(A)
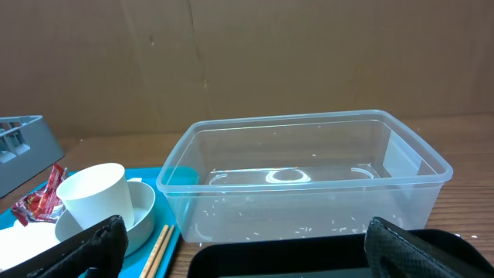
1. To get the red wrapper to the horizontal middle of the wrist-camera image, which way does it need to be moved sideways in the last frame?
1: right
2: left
1: right
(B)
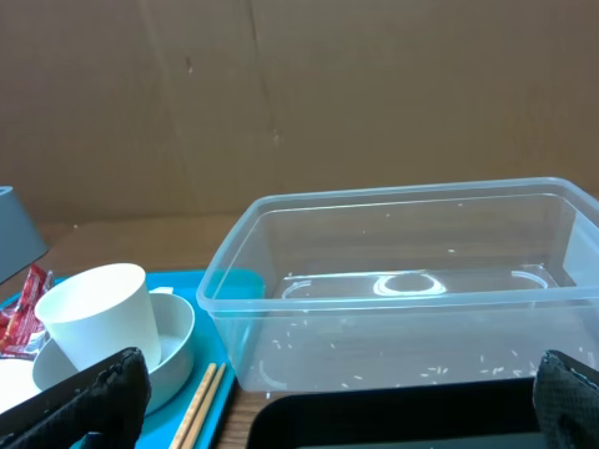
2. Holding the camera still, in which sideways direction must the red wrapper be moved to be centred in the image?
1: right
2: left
1: right
